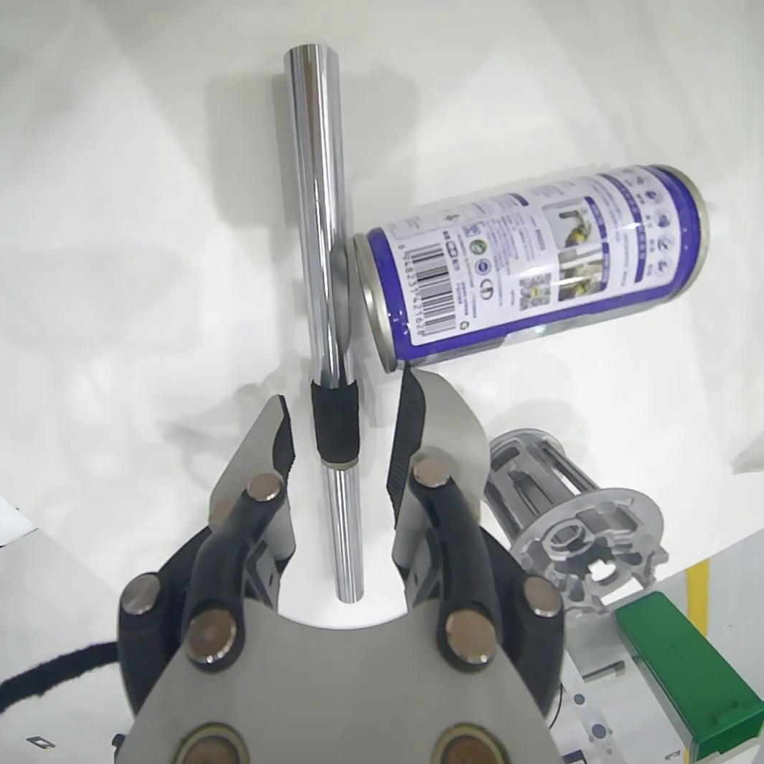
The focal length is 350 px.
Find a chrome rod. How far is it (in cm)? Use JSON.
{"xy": [316, 217], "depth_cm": 11.0}
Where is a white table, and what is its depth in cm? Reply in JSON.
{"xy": [85, 217], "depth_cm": 12.0}
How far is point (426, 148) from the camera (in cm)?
11.7
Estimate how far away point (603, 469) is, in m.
0.18
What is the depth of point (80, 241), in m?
0.12
